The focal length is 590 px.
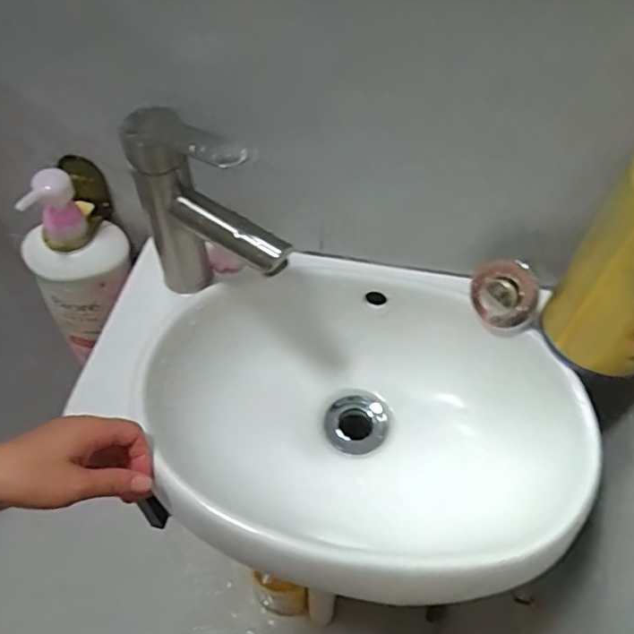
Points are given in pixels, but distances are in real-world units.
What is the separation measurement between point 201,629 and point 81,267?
3.144 ft

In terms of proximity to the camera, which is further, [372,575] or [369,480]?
[369,480]

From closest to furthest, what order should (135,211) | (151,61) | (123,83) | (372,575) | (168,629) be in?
(372,575) < (151,61) < (123,83) < (135,211) < (168,629)

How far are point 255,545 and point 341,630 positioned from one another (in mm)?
901

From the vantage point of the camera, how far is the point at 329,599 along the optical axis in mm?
1169

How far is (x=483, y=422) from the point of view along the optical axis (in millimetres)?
511

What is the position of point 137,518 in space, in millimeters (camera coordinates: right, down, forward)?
(-391, 439, 1252)

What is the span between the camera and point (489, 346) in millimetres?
521

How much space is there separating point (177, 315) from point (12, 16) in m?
0.25

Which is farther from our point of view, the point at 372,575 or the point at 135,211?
the point at 135,211

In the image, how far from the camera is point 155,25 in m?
0.45

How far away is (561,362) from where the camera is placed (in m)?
0.49

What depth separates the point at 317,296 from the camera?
0.56 m

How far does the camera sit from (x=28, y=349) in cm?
95.3

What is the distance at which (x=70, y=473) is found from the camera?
0.37 m

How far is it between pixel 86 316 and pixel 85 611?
2.990 ft

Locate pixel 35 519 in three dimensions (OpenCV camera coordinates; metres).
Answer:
(-0.609, 0.438, 1.234)

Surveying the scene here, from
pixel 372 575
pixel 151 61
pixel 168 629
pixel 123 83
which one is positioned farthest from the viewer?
pixel 168 629

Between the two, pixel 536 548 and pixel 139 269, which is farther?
pixel 139 269

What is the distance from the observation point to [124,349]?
1.647 ft

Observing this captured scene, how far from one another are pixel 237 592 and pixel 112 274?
920 mm

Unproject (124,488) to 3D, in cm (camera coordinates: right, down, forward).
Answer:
(-13.1, 11.7, 39.3)

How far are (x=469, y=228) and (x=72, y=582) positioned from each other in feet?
3.76
